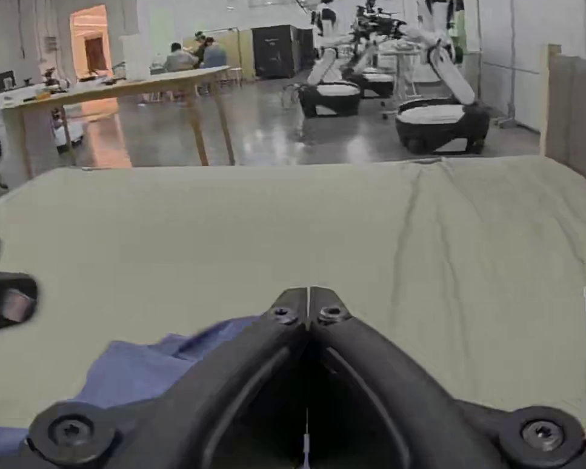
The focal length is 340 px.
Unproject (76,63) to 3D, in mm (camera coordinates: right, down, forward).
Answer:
(-5118, -3582, 6227)

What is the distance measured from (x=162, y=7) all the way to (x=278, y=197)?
783.7cm

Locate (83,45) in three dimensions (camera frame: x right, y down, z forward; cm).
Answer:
(-499.3, -403.8, 615.6)

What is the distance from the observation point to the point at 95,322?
1.674 feet

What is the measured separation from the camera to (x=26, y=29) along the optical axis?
5.114 meters

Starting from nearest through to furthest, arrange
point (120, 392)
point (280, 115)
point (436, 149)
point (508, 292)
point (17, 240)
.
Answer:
1. point (120, 392)
2. point (508, 292)
3. point (17, 240)
4. point (436, 149)
5. point (280, 115)

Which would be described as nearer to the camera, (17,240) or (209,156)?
(17,240)

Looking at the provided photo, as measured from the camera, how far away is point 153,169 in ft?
3.944

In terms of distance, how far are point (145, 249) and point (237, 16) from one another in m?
8.329

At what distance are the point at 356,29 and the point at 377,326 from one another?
3631mm

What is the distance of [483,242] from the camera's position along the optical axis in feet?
1.973

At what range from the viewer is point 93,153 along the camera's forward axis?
3.461 meters

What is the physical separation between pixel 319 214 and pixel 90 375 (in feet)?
1.888

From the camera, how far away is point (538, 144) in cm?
225.3

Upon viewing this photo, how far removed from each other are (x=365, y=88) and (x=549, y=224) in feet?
14.065

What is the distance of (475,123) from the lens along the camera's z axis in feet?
6.967

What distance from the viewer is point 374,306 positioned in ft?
1.673

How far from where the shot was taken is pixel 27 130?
85.44 inches

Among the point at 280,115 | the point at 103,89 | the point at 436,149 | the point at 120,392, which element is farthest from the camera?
the point at 280,115

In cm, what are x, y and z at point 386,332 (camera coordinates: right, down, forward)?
(12.6, 14.1, 46.0)

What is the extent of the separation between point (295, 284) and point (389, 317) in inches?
6.62

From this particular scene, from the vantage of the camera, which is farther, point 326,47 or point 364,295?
point 326,47

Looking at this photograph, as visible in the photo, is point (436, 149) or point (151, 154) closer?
point (436, 149)
